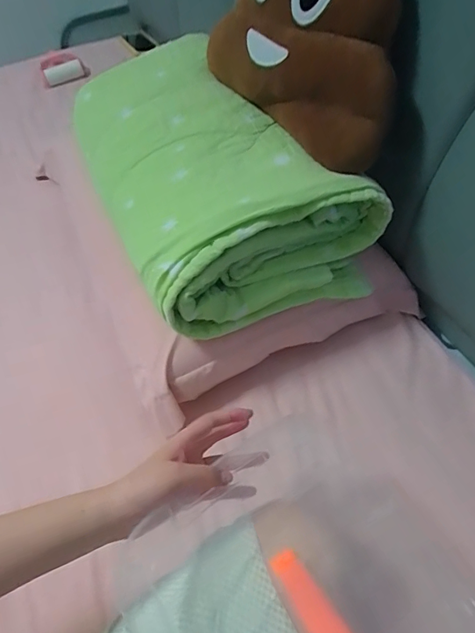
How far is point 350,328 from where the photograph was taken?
627 millimetres

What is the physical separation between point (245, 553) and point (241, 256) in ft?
0.99

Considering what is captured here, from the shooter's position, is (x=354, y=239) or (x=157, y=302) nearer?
(x=157, y=302)

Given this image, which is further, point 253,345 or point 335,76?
point 253,345

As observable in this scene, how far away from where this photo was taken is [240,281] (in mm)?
535

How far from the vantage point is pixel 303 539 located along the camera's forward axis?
0.37 m

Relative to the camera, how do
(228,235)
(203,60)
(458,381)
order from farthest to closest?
(203,60)
(458,381)
(228,235)

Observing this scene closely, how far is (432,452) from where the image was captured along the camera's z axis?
533 mm

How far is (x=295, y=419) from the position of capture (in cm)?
54.5

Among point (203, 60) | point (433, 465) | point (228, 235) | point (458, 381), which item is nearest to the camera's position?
point (228, 235)

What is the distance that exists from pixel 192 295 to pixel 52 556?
0.28 metres

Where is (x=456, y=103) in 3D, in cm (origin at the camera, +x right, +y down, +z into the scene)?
(24.5, -23.7, 47.7)

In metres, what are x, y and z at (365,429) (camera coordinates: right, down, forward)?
(0.164, 0.144, 0.545)

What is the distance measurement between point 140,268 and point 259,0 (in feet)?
1.20

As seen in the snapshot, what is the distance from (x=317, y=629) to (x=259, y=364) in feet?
1.03

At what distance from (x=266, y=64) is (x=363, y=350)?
39.4 centimetres

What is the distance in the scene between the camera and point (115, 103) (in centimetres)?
67.9

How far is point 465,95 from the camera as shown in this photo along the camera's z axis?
0.47 m

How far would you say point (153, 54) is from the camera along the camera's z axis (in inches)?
30.53

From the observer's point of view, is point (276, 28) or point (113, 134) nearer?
point (276, 28)

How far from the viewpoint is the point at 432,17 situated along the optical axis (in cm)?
46.6

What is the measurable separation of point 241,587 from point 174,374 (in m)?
0.26

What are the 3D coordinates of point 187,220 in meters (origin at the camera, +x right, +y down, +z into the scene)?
(-0.057, -0.110, 0.489)
